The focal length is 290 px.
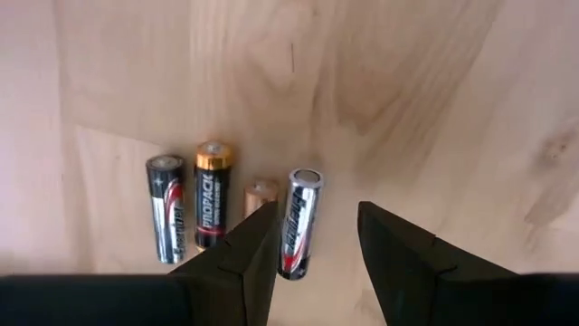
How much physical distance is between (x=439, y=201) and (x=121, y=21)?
135 mm

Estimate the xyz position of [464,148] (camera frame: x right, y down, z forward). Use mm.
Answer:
(63, -7, 107)

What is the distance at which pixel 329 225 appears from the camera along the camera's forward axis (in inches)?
5.03

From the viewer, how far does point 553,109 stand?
98 mm

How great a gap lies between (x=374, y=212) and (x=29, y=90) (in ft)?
0.453

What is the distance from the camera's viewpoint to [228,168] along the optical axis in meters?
0.111

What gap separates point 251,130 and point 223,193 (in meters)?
0.026

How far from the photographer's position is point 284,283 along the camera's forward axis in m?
0.146

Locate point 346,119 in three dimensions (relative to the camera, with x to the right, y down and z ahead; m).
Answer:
(0.020, -0.017, 0.107)

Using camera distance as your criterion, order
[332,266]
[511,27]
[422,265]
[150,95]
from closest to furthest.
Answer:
[422,265], [511,27], [150,95], [332,266]

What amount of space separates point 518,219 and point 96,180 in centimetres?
18.0

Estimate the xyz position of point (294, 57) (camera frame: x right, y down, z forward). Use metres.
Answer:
(0.001, -0.037, 0.099)

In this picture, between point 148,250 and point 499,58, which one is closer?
point 499,58

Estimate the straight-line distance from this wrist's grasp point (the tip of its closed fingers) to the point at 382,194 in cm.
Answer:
2.9

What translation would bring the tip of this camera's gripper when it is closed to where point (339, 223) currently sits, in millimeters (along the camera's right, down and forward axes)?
(11, 6, 17)

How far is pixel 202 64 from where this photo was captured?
0.103 metres

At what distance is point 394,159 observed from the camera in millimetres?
112

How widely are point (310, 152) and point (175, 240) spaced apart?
0.068m

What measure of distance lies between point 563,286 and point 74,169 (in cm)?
15.8

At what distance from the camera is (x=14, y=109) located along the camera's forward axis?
0.117 m

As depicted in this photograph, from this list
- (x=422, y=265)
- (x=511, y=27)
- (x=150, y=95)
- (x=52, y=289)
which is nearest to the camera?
(x=52, y=289)

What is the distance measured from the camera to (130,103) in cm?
11.2

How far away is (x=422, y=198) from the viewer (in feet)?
0.387

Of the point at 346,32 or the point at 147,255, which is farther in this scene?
the point at 147,255

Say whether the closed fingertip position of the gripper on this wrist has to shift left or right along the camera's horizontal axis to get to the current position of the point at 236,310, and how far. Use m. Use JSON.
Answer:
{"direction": "left", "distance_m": 0.022}

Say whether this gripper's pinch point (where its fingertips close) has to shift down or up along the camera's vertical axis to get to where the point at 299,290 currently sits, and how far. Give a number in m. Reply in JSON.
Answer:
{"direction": "down", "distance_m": 0.043}

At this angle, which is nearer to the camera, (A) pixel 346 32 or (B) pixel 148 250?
(A) pixel 346 32
